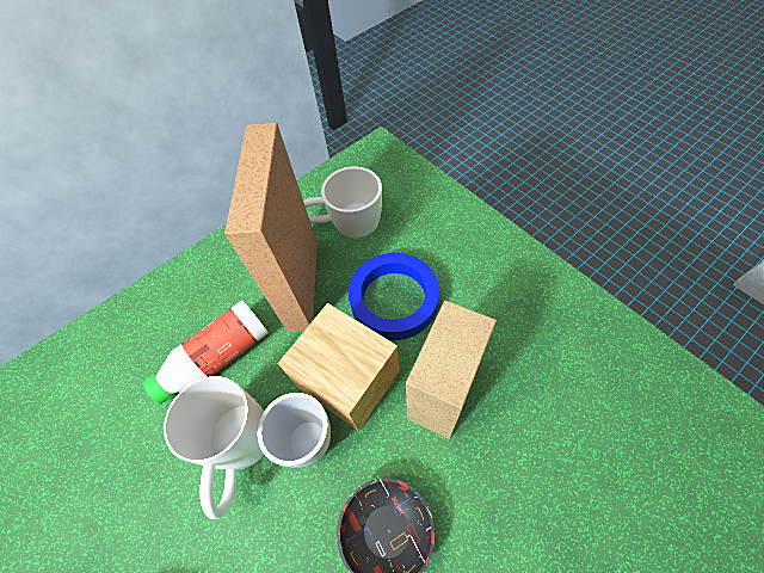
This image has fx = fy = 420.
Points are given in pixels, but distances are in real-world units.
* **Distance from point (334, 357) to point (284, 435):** 4.0 in
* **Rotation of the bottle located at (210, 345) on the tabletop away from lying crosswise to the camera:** 42 deg
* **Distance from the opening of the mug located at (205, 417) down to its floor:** 3.3 in
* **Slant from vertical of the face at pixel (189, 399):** 0 deg
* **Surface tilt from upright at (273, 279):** 0 deg
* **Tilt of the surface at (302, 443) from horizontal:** 0 deg
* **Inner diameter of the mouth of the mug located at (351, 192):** 2.7 in
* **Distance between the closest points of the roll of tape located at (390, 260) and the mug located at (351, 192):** 1.8 in
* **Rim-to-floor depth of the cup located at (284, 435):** 2.5 in
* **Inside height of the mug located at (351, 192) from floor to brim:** 2.3 in
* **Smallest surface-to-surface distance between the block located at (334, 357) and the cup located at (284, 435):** 0.2 in
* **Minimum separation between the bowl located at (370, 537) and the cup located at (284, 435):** 1.7 in
